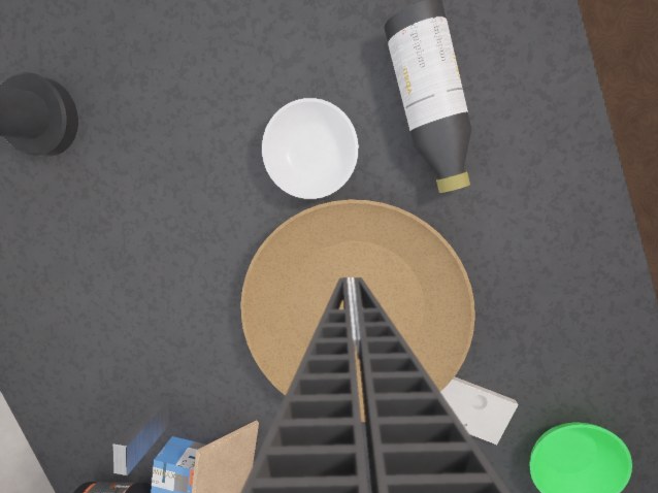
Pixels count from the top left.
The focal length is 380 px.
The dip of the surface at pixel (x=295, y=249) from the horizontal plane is 29°.
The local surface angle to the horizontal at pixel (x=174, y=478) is 0°.
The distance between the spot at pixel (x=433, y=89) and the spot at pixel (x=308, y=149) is 0.141 meters.
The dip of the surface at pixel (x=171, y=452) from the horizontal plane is 90°.
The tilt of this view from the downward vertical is 13°.
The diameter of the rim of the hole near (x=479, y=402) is 0.019 meters.
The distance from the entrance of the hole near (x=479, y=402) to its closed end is 0.008 meters.
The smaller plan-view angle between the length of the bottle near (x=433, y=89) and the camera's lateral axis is 73°.
